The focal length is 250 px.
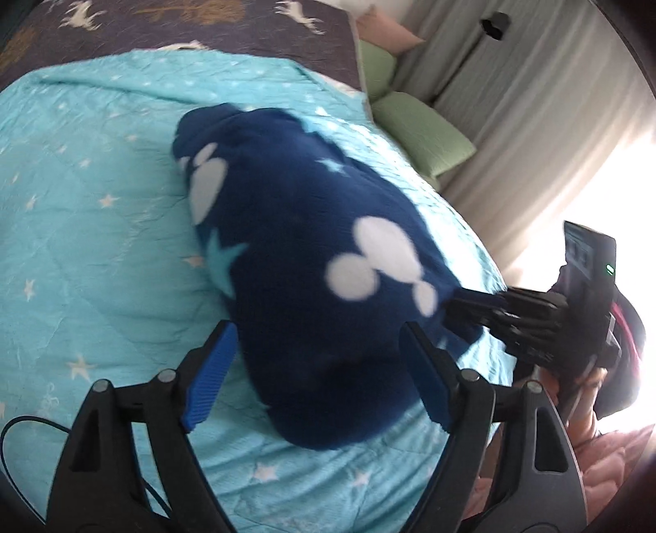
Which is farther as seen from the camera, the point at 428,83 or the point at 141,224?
the point at 428,83

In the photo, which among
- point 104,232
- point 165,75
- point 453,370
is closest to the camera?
point 453,370

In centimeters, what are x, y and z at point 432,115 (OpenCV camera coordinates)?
(55.6, -69.5, 97.8)

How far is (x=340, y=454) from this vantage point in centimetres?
16.8

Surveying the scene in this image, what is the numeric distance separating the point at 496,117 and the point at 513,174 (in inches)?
11.35

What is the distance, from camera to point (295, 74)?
2.446ft

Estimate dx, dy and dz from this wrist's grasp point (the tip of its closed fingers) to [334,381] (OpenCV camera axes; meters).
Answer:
(0.010, 0.035, 0.000)

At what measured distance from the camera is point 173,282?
0.207 metres

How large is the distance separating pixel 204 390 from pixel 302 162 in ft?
0.563

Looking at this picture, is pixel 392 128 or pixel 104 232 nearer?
pixel 104 232

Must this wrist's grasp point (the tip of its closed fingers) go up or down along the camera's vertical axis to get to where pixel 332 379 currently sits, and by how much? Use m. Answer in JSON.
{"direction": "down", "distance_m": 0.033}

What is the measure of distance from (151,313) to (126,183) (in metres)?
0.170

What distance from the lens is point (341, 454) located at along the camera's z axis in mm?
168

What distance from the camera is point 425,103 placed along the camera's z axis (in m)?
1.132

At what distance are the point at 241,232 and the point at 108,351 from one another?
0.499ft

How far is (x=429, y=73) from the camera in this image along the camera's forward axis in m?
1.028

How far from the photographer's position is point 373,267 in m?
0.152

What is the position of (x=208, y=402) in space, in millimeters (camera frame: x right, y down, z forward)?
(-38, 51, 73)

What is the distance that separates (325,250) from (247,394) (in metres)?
0.131

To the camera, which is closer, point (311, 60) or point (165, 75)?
point (165, 75)

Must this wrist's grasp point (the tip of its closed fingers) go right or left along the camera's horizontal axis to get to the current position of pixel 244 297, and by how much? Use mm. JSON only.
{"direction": "left", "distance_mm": 46}

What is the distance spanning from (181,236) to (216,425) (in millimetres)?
186

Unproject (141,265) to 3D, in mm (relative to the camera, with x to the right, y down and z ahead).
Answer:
(-168, 5, 200)

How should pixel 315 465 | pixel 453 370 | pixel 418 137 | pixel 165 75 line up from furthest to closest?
pixel 418 137
pixel 165 75
pixel 315 465
pixel 453 370

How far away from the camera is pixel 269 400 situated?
5.45 inches

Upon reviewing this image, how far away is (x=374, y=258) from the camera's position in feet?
0.511

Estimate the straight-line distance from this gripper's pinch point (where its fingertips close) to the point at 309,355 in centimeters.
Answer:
2.1
